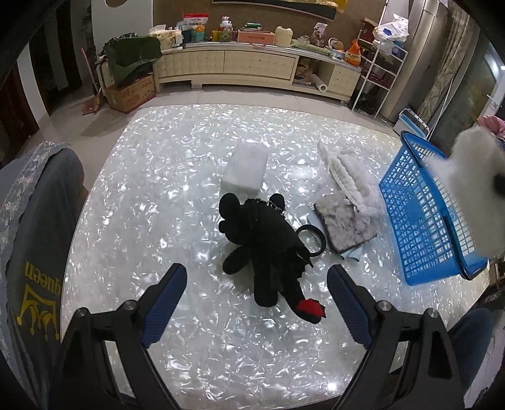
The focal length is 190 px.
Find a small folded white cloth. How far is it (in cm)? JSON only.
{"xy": [246, 170], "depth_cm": 29.5}
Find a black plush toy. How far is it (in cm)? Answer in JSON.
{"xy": [265, 240], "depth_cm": 20.3}
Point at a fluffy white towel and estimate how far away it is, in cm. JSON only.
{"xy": [350, 170], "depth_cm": 32.5}
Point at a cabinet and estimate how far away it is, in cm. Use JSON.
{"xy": [252, 66], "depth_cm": 120.6}
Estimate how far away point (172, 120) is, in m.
0.378
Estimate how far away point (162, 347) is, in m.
0.170
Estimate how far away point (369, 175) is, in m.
0.342
